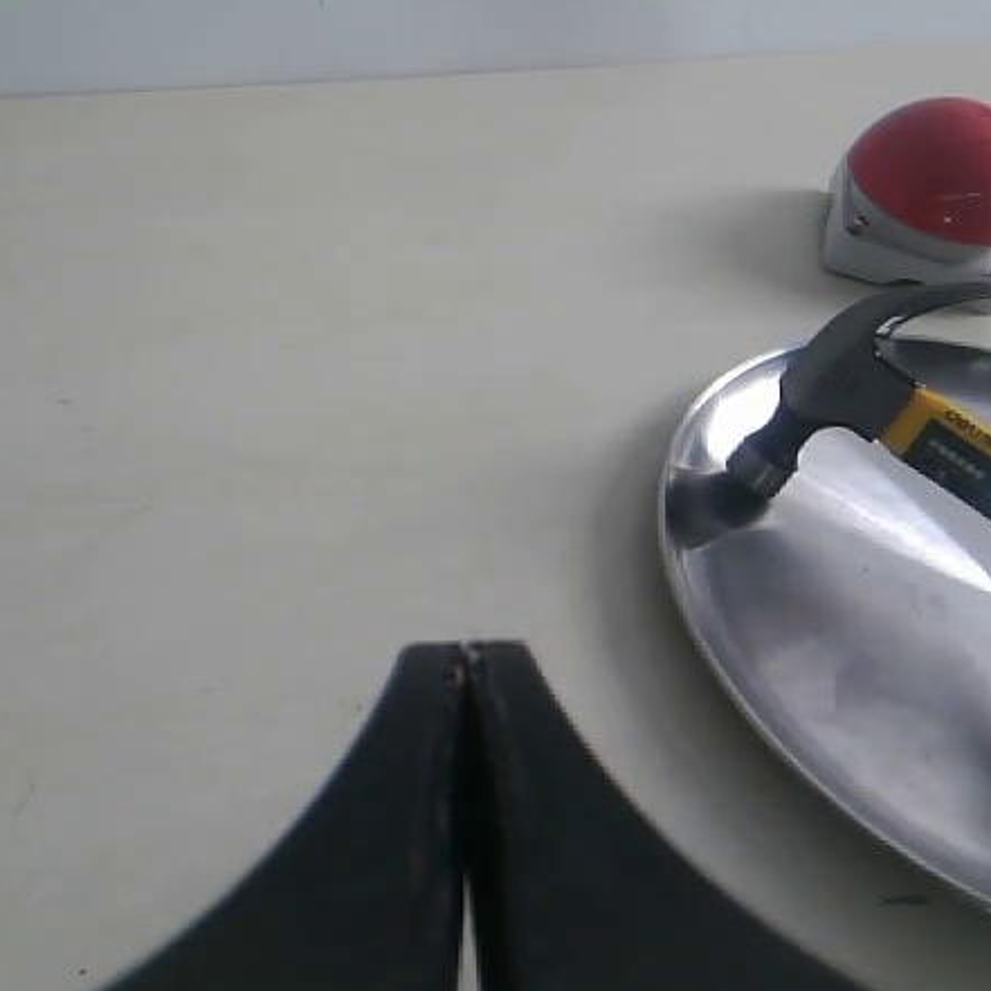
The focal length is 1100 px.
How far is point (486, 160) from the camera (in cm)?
57.6
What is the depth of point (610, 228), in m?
0.543
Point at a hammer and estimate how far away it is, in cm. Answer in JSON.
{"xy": [841, 383], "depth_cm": 35.7}
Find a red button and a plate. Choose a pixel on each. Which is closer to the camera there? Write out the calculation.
Red button: at (949, 165), depth ~ 50.9 cm
Plate: at (965, 702), depth ~ 35.9 cm
Comparison: 35.9 < 50.9
Closer to the camera: plate
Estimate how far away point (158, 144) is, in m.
0.546
